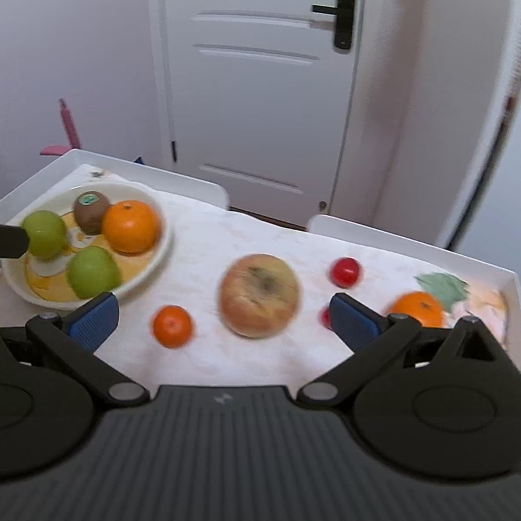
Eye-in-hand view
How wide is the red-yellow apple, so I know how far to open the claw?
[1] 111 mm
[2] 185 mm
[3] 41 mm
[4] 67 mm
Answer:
4
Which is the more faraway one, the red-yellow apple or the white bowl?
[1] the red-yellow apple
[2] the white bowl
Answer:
2
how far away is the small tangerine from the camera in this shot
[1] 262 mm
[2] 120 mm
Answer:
1
